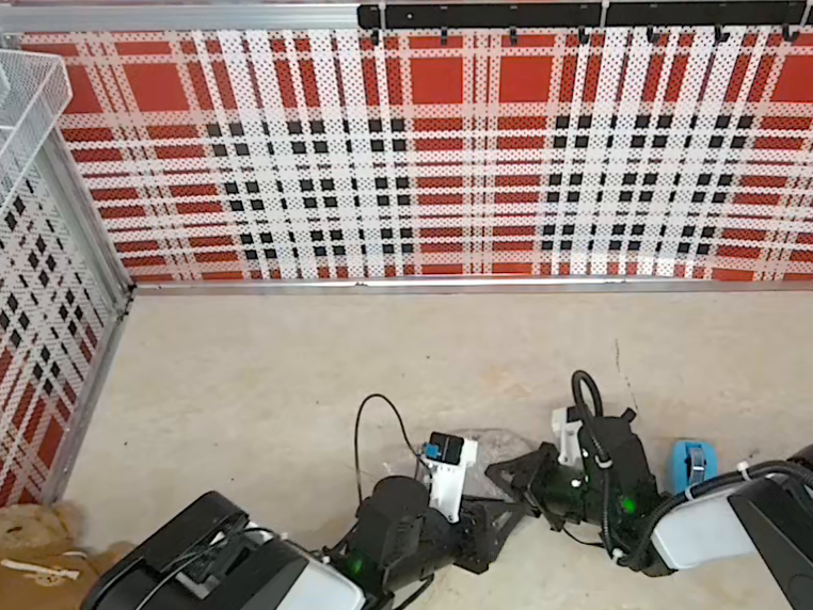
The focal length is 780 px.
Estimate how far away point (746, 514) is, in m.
0.574
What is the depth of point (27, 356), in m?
1.033
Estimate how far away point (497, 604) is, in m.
0.910
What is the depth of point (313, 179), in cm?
114.6
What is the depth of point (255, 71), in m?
0.996
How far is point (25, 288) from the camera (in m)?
1.030
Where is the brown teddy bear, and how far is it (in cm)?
(18, 554), 85.1 cm
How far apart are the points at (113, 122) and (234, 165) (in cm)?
16.3
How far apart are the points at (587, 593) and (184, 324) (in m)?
0.737
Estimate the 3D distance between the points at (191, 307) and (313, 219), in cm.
24.8
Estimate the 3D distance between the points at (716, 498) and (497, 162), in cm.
64.5
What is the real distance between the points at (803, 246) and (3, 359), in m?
1.160
